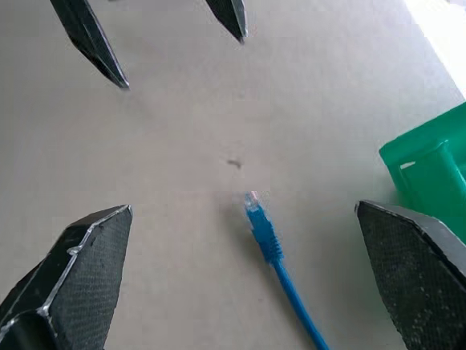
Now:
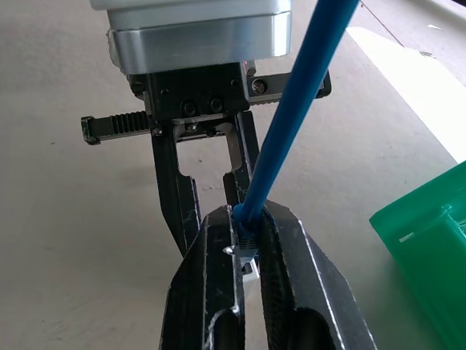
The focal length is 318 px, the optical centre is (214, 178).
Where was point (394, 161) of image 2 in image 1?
[409, 112]
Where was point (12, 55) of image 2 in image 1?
hidden
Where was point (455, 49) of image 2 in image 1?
out of view
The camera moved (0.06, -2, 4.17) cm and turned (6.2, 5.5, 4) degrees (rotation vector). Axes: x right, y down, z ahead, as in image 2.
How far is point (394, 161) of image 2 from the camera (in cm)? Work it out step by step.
In image 1: (409, 112)
Lens distortion: small
Corrected for the turn = (409, 112) rotated by (-6.2, -5.5, -4) degrees = (363, 138)
Shift in x = 363 - 394 = -31 px
Pixels from centre = 363 - 214 = 149 px
Depth = (focal length * move right - pixels from centre * move ahead) / shift = (318 * 0.06 - 149 * 4.17) / (-31) = (19.08 - 621.33) / (-31) = -602.25 / (-31) = 19.4 cm
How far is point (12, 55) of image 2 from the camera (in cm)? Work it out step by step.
In image 1: hidden, so can't triangulate
Estimated depth ~ 22.7 cm
